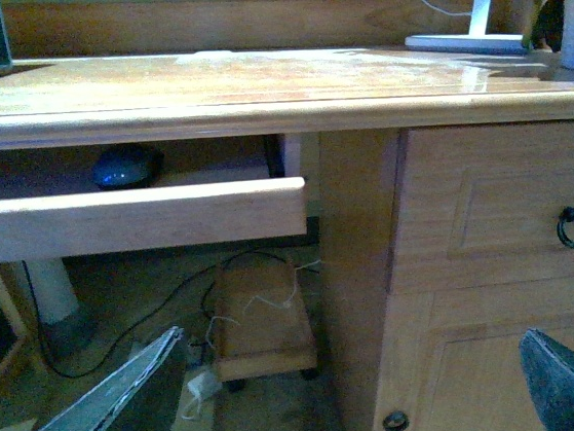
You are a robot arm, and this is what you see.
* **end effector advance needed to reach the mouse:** 0.257 m.
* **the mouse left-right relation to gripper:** Left.
